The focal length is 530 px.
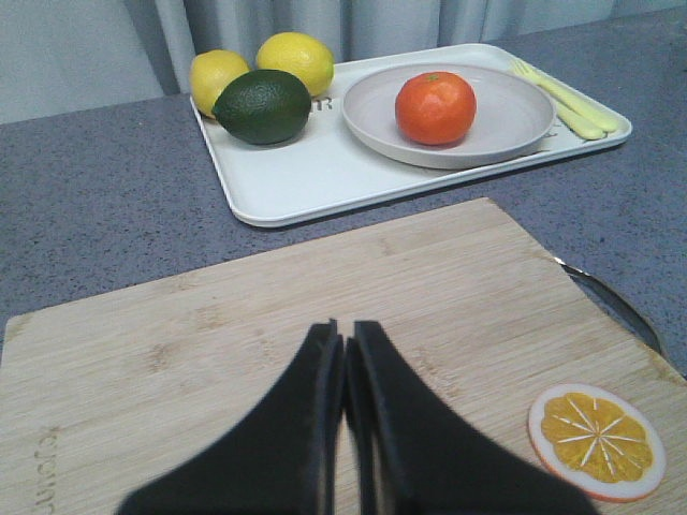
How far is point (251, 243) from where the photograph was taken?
1.238 feet

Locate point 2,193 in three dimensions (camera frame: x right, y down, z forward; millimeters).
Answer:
(-272, -34, 426)

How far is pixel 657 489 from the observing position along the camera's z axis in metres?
0.228

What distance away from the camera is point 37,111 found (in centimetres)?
52.6

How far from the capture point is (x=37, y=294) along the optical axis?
339 mm

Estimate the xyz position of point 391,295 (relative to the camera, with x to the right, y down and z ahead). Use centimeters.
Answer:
(2.8, 3.6, 31.7)

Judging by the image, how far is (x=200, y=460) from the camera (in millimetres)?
66

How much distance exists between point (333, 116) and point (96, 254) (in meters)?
0.258

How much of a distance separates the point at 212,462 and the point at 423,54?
61.6 centimetres

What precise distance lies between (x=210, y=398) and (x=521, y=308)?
17.9 centimetres

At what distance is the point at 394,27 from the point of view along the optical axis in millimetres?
615

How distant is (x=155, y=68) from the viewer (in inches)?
21.91

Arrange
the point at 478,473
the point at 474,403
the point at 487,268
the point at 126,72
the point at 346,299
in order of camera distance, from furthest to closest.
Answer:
the point at 126,72, the point at 487,268, the point at 346,299, the point at 474,403, the point at 478,473

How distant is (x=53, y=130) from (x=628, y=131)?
53.3 centimetres

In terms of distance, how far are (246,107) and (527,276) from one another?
259mm

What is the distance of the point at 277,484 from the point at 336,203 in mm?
332

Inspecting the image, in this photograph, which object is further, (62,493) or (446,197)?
(446,197)

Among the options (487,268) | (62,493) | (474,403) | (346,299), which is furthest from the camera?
(487,268)

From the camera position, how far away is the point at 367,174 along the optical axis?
0.441m

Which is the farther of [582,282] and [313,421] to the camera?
[582,282]

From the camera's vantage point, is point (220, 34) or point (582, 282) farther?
point (220, 34)

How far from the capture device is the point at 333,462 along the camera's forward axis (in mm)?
86

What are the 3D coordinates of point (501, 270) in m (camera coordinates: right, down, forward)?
(0.099, 0.022, 0.334)
